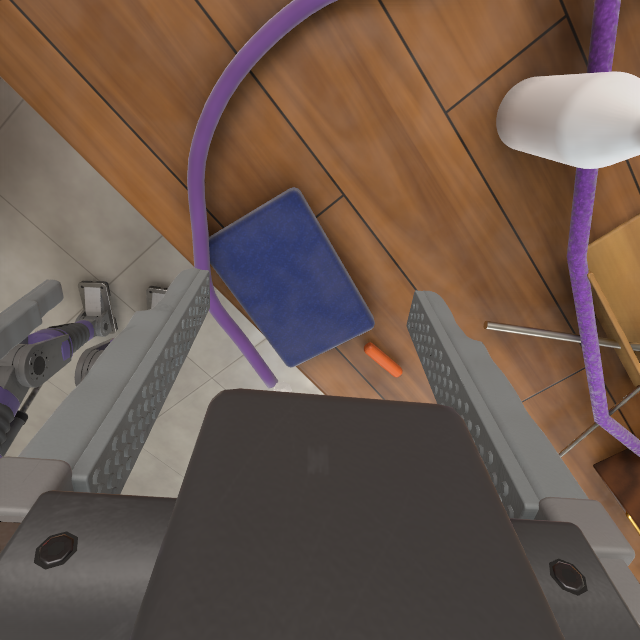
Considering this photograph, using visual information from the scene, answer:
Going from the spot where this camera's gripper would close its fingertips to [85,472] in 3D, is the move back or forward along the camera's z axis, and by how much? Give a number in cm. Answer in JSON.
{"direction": "back", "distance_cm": 9.3}

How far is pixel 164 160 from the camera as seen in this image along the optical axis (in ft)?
1.337

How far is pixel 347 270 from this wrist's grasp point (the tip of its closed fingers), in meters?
0.303

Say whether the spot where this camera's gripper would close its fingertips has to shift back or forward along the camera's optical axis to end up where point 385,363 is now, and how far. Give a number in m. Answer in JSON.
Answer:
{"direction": "forward", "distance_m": 0.343}

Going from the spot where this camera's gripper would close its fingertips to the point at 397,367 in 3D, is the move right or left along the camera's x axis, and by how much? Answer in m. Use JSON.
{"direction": "right", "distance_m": 0.100}

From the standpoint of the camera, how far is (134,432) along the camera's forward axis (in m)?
0.094

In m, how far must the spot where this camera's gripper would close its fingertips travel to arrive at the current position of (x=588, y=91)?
0.253

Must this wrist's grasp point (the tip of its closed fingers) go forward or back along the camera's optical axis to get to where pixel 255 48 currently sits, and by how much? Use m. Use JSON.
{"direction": "forward", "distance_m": 0.178}

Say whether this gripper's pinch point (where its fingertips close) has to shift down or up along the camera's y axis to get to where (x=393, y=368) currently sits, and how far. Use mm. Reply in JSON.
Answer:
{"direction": "down", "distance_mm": 69}

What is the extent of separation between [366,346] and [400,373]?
5.8 centimetres

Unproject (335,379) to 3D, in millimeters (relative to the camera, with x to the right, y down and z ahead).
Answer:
(20, 77, 539)

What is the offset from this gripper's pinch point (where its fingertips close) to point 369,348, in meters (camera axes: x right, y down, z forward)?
(0.063, 0.043, 0.333)

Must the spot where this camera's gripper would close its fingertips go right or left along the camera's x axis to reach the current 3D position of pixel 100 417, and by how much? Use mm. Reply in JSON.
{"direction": "left", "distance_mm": 42}

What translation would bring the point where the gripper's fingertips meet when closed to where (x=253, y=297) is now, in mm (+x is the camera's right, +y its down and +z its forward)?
(-69, -16, 283)

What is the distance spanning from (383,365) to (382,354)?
0.015m

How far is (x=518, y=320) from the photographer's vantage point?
0.501m

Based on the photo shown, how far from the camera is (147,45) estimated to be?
362mm

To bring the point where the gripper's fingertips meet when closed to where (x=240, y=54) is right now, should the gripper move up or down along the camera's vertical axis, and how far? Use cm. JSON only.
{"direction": "up", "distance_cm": 21.4}

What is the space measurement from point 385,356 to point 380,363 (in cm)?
1.1

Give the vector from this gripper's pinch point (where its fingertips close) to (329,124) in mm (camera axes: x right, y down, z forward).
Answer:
(12, -177, 226)
